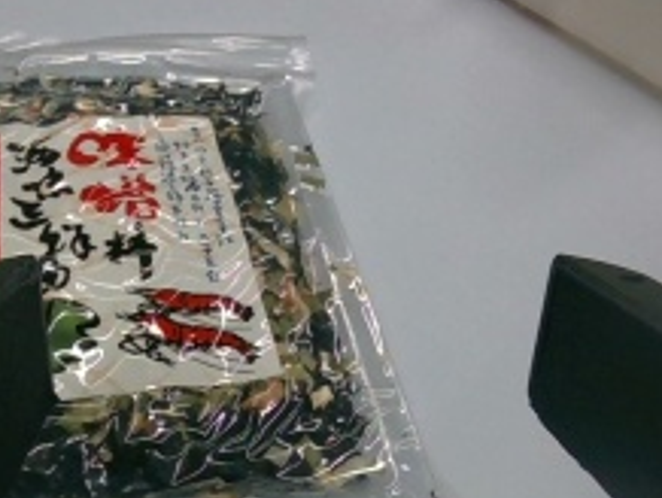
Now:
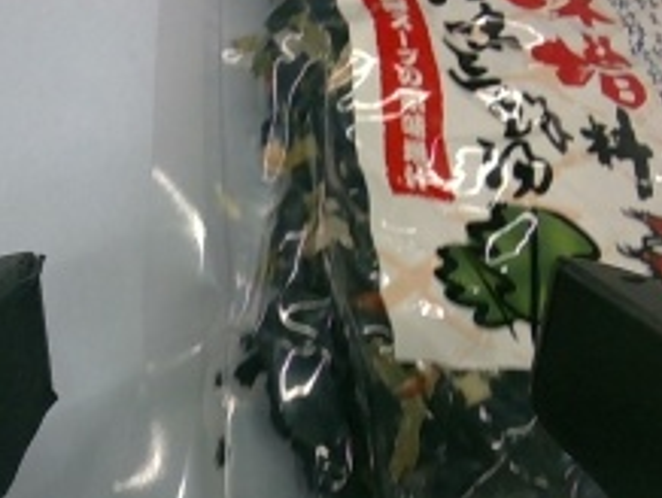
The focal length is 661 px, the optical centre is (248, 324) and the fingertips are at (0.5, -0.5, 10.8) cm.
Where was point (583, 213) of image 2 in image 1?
[91, 296]
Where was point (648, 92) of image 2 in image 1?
[162, 207]
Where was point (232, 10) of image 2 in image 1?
out of view
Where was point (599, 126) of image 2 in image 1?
[120, 236]
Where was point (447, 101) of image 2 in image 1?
[4, 240]
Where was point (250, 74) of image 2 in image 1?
out of view
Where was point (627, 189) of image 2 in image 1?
[132, 275]
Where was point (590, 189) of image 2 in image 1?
[101, 280]
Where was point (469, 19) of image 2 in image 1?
[39, 180]
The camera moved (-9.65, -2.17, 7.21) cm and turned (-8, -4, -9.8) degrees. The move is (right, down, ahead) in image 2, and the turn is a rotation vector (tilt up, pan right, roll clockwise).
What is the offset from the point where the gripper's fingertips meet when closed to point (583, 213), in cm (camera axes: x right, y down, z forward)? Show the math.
Same point in image 1: (91, 296)
Lens distortion: small
Corrected for the turn = (91, 296) rotated by (8, 4, 9.8) degrees = (151, 181)
Parallax in x = 151 − 583 = -432 px
Pixels from centre = 151 − 248 = -97 px
Depth = (focal length × move right − pixels from centre × move ahead) ÷ parallax = (661 × (-9.65) − (-97) × 7.21) ÷ (-432) = (-6378.65 − (-699.37)) ÷ (-432) = -5679.28 ÷ (-432) = 13.1 cm
Right of the camera = (x − centre x) × depth ÷ focal length = (583 − 248) × 13.1 ÷ 661 = 6.6 cm
Down from the camera = (y − centre y) × depth ÷ focal length = (213 − 324) × 13.1 ÷ 661 = -2.2 cm
Offset = (right, down, depth) − fingertips = (6.6, -2.2, 13.1) − (0.5, -0.5, 10.8) = (6.1, -1.7, 2.3) cm
Would closing now pinch that exact spot? no
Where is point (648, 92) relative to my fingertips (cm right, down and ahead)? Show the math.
Same point in image 1: (162, 207)
Lens distortion: small
Corrected for the turn = (162, 207) rotated by (8, 4, 9.8) degrees = (236, 101)
Parallax in x = 236 − 648 = -412 px
Pixels from centre = 236 − 248 = -12 px
Depth = (focal length × move right − pixels from centre × move ahead) ÷ parallax = (661 × (-9.65) − (-12) × 7.21) ÷ (-412) = (-6378.65 − (-86.52)) ÷ (-412) = -6292.13 ÷ (-412) = 15.3 cm
Right of the camera = (x − centre x) × depth ÷ focal length = (648 − 248) × 15.3 ÷ 661 = 9.3 cm
Down from the camera = (y − centre y) × depth ÷ focal length = (92 − 324) × 15.3 ÷ 661 = -5.4 cm
Offset = (right, down, depth) − fingertips = (9.3, -5.4, 15.3) − (0.5, -0.5, 10.8) = (8.8, -4.9, 4.5) cm
Would closing now pinch that exact spot? no
